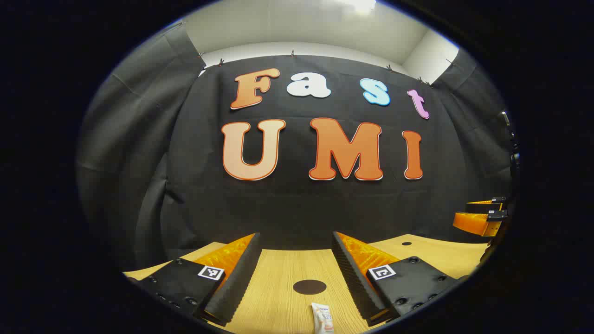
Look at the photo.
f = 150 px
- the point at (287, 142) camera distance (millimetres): 611
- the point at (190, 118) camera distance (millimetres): 608
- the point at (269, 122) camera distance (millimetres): 608
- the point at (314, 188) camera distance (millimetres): 615
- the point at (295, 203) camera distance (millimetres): 610
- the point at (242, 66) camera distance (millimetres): 629
